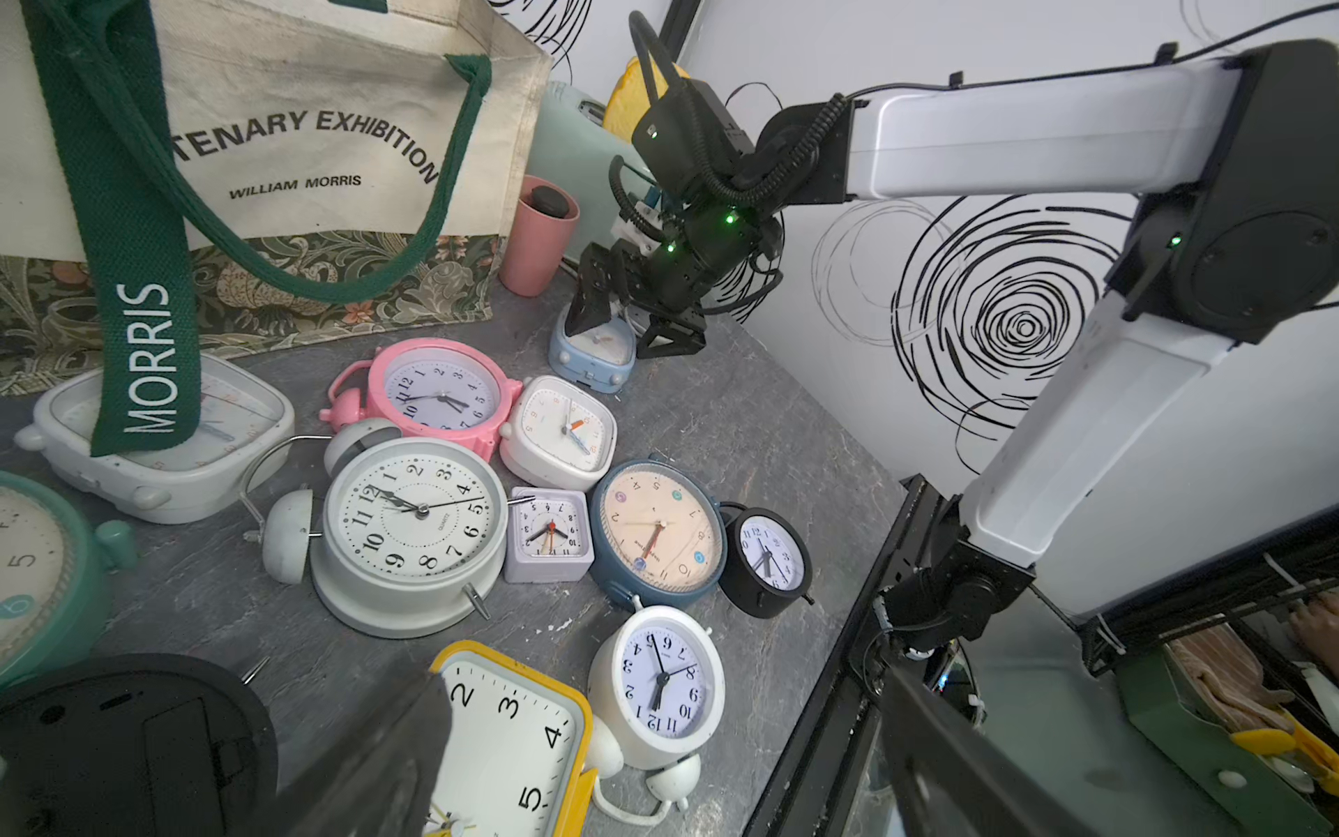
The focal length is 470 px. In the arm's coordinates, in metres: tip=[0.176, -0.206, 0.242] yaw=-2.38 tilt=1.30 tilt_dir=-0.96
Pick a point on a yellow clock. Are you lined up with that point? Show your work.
Yellow clock: at (513, 786)
Going straight down, the gripper lands at: (473, 828)
Offset right in the image ≈ 0.018 m
Offset up in the image ≈ 0.019 m
Image right, in the arm's axes = (cos(yaw), sin(yaw)) = (cos(-2.38), sin(-2.38)) = (-0.724, -0.690)
Image up, in the arm's axes = (-sin(yaw), cos(yaw)) = (0.690, -0.724)
Move = offset right × image right + offset up × image up = 0.018 × (-0.724, -0.690) + 0.019 × (0.690, -0.724) = (0.000, -0.026) m
New position = tip + move = (0.176, -0.206) + (0.000, -0.026) = (0.176, -0.232) m
Length of the move = √(0.000² + (-0.026)²) = 0.026 m
Lined up (within 0.02 m)? 0.026 ≥ 0.02, so no
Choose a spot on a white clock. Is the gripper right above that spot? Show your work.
White clock: at (560, 431)
Going straight down, the gripper lands at: (473, 828)
Offset right in the image ≈ 0.005 m
Offset up in the image ≈ 0.256 m
Image right, in the arm's axes = (cos(yaw), sin(yaw)) = (cos(-2.38), sin(-2.38)) = (-0.724, -0.690)
Image up, in the arm's axes = (-sin(yaw), cos(yaw)) = (0.690, -0.724)
Move = offset right × image right + offset up × image up = 0.005 × (-0.724, -0.690) + 0.256 × (0.690, -0.724) = (0.173, -0.189) m
New position = tip + move = (0.176, -0.206) + (0.173, -0.189) = (0.349, -0.395) m
Length of the move = √(0.173² + (-0.189)²) = 0.256 m
Lined up (within 0.02 m)? 0.256 ≥ 0.02, so no
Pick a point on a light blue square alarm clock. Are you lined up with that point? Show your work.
Light blue square alarm clock: at (593, 358)
Going straight down, the gripper lands at: (473, 828)
Offset right in the image ≈ 0.023 m
Offset up in the image ≈ 0.360 m
Image right, in the arm's axes = (cos(yaw), sin(yaw)) = (cos(-2.38), sin(-2.38)) = (-0.724, -0.690)
Image up, in the arm's axes = (-sin(yaw), cos(yaw)) = (0.690, -0.724)
Move = offset right × image right + offset up × image up = 0.023 × (-0.724, -0.690) + 0.360 × (0.690, -0.724) = (0.232, -0.277) m
New position = tip + move = (0.176, -0.206) + (0.232, -0.277) = (0.408, -0.483) m
Length of the move = √(0.232² + (-0.277)²) = 0.361 m
Lined up (within 0.02 m)? 0.361 ≥ 0.02, so no
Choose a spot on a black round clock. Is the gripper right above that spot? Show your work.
Black round clock: at (769, 570)
Going straight down, the gripper lands at: (473, 828)
Offset right in the image ≈ 0.209 m
Offset up in the image ≈ 0.179 m
Image right, in the arm's axes = (cos(yaw), sin(yaw)) = (cos(-2.38), sin(-2.38)) = (-0.724, -0.690)
Image up, in the arm's axes = (-sin(yaw), cos(yaw)) = (0.690, -0.724)
Move = offset right × image right + offset up × image up = 0.209 × (-0.724, -0.690) + 0.179 × (0.690, -0.724) = (-0.028, -0.274) m
New position = tip + move = (0.176, -0.206) + (-0.028, -0.274) = (0.148, -0.480) m
Length of the move = √((-0.028)² + (-0.274)²) = 0.275 m
Lined up (within 0.02 m)? 0.275 ≥ 0.02, so no
